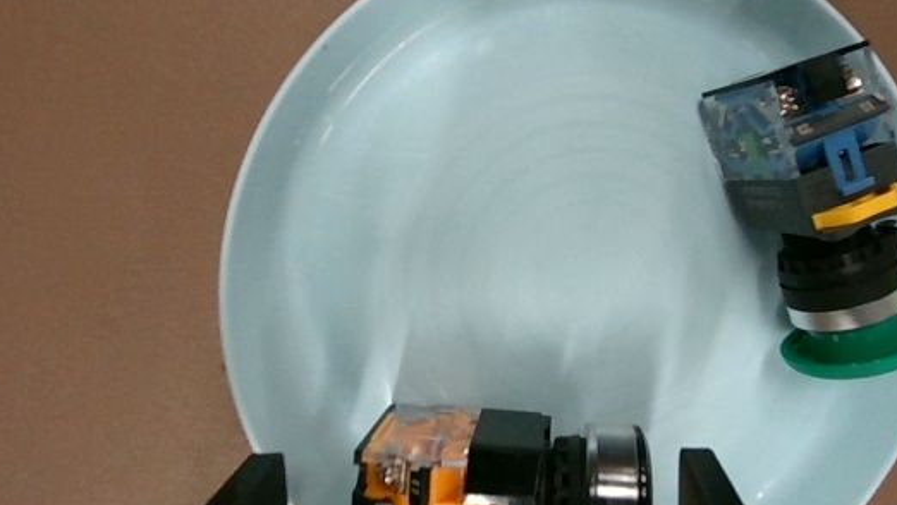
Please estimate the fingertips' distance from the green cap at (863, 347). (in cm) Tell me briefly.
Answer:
Something like 9.7cm.
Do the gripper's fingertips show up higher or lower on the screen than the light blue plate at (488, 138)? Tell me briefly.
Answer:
In the camera image, the gripper's fingertips appear lower than the light blue plate at (488, 138).
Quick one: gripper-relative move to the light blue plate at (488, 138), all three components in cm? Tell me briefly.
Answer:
Should be 0.0cm right, 8.1cm up and 1.9cm forward.
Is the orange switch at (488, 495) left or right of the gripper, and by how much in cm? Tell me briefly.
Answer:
Roughly 0.2cm right for the orange switch at (488, 495).
